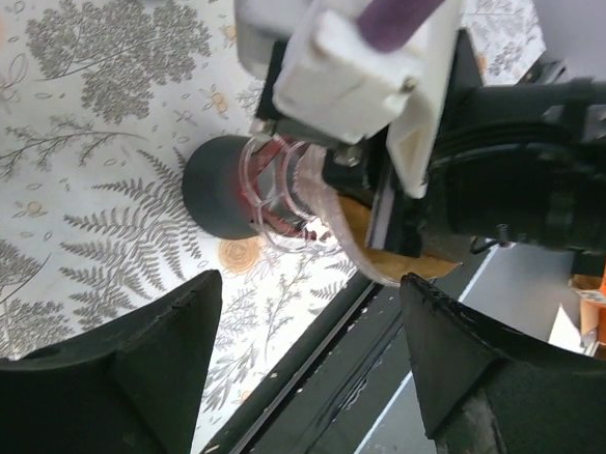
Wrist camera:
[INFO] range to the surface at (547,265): 70 centimeters
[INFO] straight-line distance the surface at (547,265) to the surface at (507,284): 13 centimeters
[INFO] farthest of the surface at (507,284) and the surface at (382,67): the surface at (507,284)
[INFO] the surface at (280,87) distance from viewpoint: 6 centimeters
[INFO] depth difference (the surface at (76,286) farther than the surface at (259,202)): 5 centimeters
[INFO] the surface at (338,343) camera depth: 44 centimeters
